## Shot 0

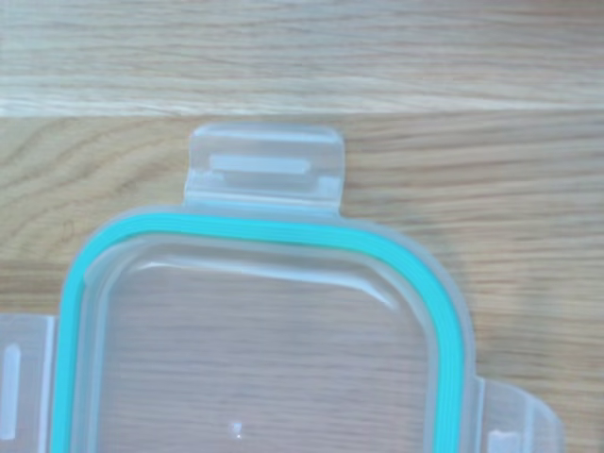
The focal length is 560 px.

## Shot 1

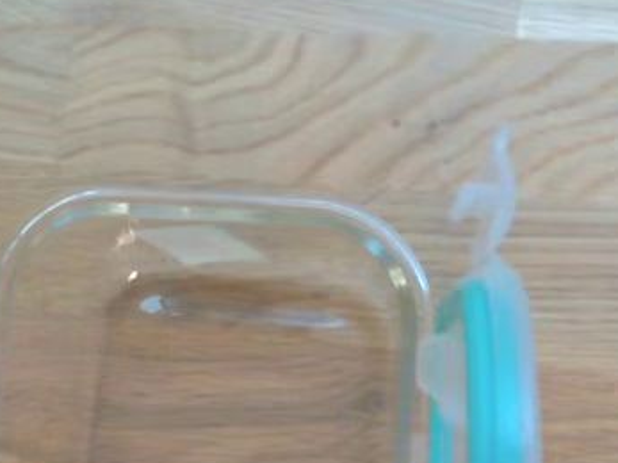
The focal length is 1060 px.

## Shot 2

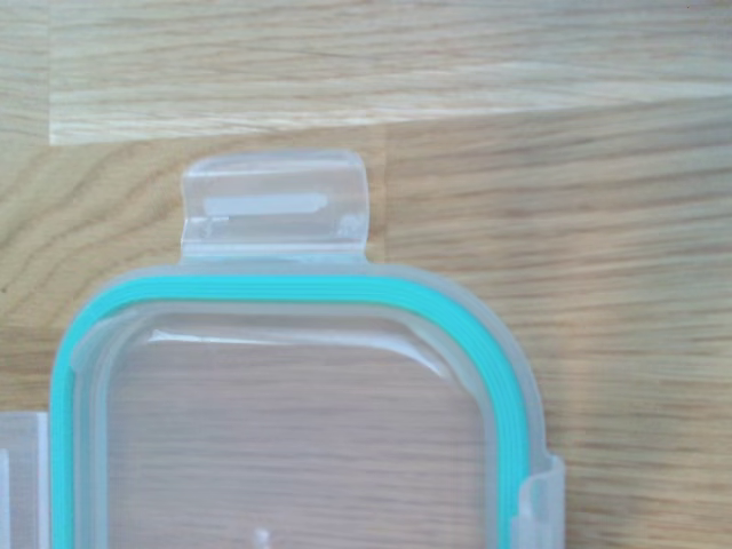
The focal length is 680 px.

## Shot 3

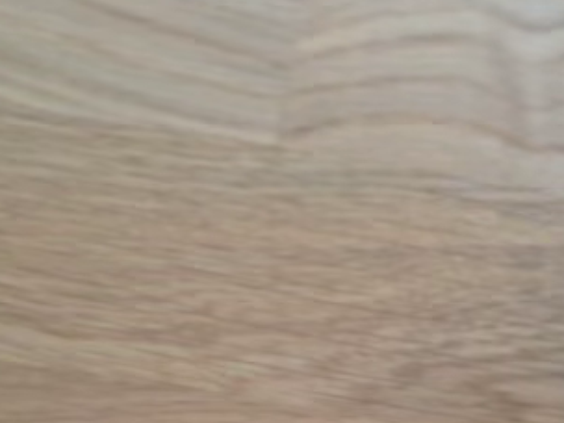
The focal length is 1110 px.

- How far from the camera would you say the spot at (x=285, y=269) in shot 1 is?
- 35 centimetres
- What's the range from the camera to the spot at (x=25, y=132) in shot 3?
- 23 centimetres
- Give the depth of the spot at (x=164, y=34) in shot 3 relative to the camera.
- 23 centimetres
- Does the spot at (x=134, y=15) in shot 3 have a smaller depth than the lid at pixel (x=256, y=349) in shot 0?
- No
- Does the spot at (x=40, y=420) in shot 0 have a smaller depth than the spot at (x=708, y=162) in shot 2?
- No
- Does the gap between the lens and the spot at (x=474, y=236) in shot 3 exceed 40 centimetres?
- No
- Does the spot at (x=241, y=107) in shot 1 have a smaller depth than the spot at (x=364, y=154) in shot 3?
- No
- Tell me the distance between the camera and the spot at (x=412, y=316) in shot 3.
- 22 centimetres
